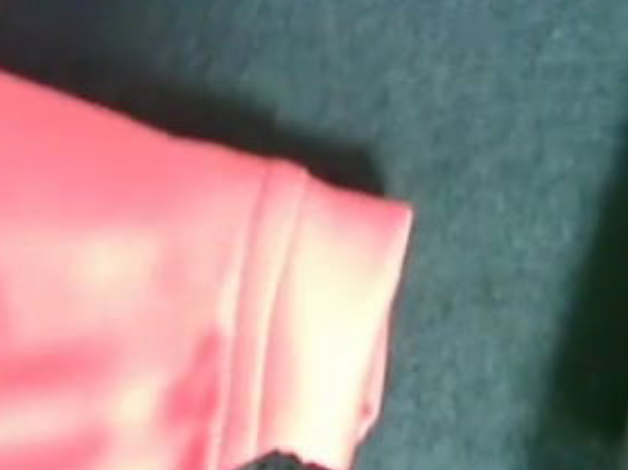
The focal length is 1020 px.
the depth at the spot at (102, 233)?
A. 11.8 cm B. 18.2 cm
B
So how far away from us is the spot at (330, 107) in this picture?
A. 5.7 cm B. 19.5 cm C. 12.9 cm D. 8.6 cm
B
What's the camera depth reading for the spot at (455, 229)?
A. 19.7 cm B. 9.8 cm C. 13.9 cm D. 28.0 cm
A
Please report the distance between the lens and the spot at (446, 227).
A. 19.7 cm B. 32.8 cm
A
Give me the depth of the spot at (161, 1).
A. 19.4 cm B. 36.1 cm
A
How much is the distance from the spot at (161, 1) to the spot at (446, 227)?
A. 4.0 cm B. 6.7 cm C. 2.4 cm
B
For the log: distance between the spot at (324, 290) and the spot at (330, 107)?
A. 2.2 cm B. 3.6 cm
B
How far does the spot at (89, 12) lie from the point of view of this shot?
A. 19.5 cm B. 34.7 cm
A
